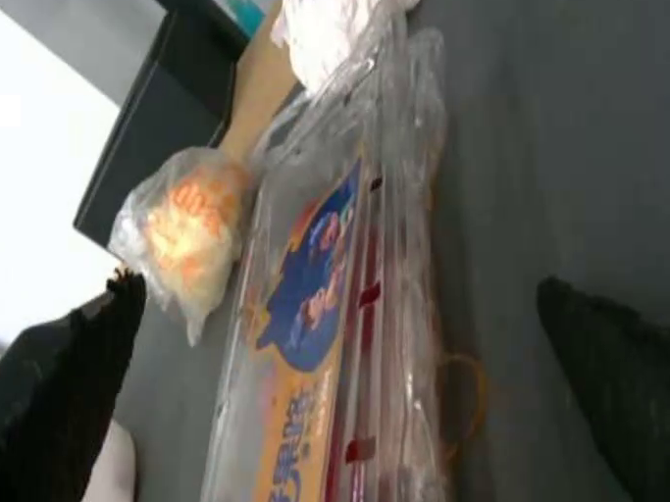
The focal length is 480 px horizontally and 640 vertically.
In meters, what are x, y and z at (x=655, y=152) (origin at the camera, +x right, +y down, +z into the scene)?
(0.086, -0.020, 0.134)

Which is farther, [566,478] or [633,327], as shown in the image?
[566,478]

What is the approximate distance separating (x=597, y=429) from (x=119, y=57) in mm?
749

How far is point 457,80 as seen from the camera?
21.6cm

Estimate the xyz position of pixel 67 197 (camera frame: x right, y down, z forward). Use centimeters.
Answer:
(-41.8, -6.3, 72.0)

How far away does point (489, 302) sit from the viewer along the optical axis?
15.7cm

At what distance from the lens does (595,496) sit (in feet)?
0.37

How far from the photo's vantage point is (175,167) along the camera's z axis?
0.34 meters

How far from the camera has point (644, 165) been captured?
0.443ft

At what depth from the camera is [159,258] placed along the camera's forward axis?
319 mm

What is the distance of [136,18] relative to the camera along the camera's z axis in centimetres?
76.7

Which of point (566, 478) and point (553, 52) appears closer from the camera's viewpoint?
point (566, 478)

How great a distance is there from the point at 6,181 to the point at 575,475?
2.690ft

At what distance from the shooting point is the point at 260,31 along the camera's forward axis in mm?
580

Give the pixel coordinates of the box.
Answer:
(342, 351)

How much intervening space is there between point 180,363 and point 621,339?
31.2 cm

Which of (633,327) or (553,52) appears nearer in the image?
(633,327)

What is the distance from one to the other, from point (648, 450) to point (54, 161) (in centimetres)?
77.5
